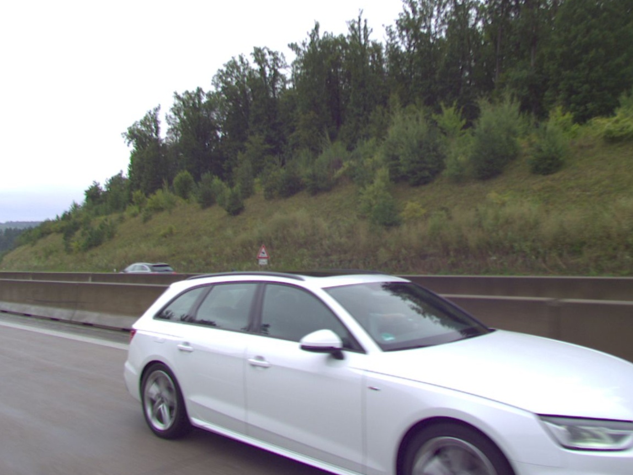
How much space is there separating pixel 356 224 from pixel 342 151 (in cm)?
3465

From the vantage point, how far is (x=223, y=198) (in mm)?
65779

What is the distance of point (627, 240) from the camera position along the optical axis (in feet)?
88.9

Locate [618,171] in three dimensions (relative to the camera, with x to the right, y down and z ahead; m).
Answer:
(18.29, -3.85, 33.05)

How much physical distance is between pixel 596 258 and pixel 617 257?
94cm

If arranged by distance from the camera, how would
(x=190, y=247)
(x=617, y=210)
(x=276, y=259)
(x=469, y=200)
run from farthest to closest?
1. (x=190, y=247)
2. (x=276, y=259)
3. (x=469, y=200)
4. (x=617, y=210)

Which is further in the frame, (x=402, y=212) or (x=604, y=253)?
(x=402, y=212)

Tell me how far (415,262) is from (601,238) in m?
10.6

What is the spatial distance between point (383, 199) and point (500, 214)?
11737 mm

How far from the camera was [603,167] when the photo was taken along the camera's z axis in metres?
34.4

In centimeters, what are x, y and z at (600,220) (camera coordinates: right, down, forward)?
(1546, -90, 2967)

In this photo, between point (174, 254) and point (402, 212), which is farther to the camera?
point (174, 254)

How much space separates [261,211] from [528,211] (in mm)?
31498

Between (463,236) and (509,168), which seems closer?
(463,236)

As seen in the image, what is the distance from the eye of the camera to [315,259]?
135ft

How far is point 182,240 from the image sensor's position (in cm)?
6189

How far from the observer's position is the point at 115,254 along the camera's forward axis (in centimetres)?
6736

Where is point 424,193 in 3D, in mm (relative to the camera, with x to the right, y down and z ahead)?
(8509, -3378, 43188)

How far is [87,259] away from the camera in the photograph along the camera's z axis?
76.0 metres

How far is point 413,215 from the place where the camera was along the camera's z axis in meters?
38.5

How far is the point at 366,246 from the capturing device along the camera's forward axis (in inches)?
1484

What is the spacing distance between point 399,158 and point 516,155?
976 centimetres

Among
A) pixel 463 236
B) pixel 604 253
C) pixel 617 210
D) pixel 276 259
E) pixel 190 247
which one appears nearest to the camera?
pixel 604 253
